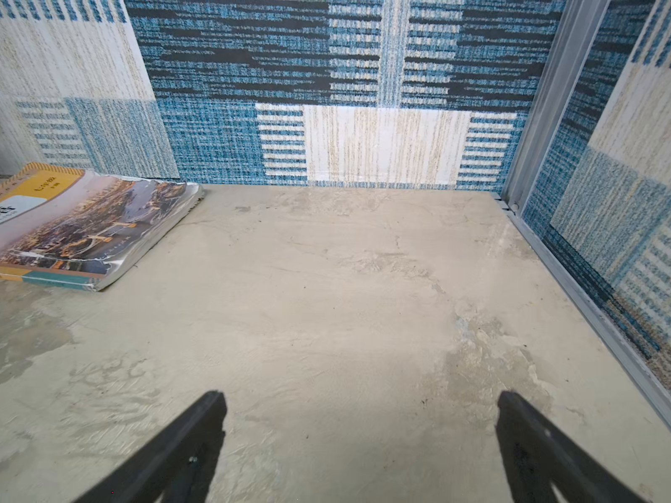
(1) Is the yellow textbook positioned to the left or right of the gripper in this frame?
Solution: Left.
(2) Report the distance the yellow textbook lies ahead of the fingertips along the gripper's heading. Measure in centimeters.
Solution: 23.3 centimetres.
